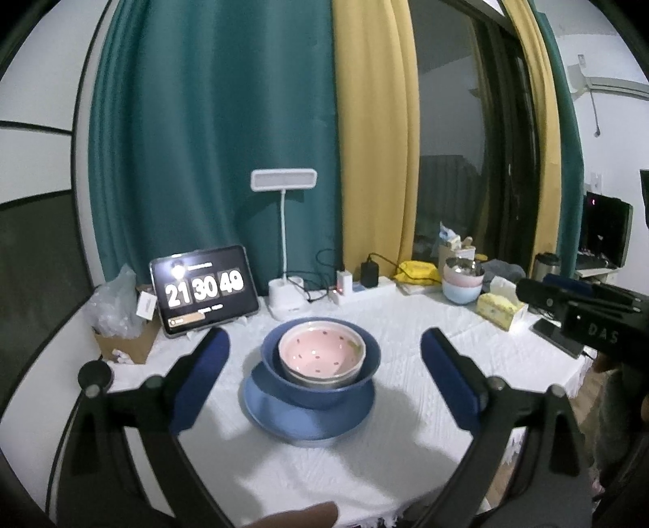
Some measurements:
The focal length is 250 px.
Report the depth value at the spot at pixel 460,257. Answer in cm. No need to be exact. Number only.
63
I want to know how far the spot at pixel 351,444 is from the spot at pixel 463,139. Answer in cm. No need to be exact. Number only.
147
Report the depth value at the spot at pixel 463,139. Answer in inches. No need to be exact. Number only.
44
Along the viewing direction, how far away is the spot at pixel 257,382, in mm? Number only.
340
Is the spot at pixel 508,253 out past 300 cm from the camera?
nope
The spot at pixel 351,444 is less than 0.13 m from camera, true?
nope
